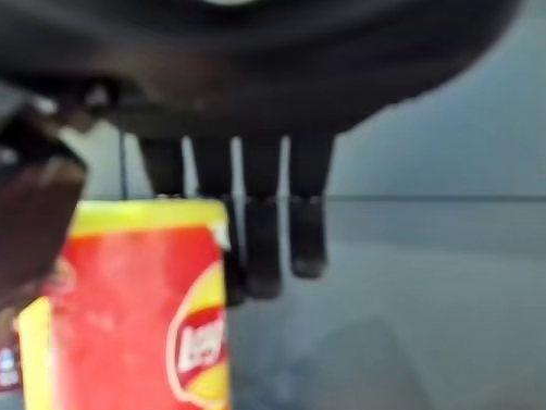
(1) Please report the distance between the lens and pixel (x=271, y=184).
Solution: 0.104 meters
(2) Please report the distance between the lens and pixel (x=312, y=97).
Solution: 0.062 meters
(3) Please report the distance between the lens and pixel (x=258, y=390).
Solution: 0.312 meters
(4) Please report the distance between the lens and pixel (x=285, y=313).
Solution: 0.296 meters
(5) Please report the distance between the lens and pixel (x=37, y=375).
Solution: 0.201 meters
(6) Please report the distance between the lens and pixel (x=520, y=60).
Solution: 0.208 meters
